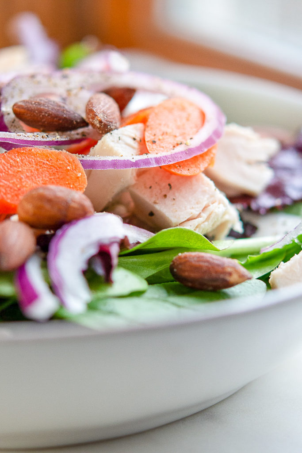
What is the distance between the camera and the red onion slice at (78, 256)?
The red onion slice at (78, 256) sits about 0.174 m away.

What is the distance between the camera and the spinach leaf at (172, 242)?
The spinach leaf at (172, 242) sits about 0.205 m away.

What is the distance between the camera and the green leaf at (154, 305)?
The green leaf at (154, 305) sits about 0.184 m away.

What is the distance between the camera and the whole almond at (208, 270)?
The whole almond at (208, 270) sits about 0.187 m away.

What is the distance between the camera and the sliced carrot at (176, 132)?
The sliced carrot at (176, 132) sits about 0.233 m away.

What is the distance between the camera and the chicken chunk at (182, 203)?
The chicken chunk at (182, 203) sits about 0.224 m away.

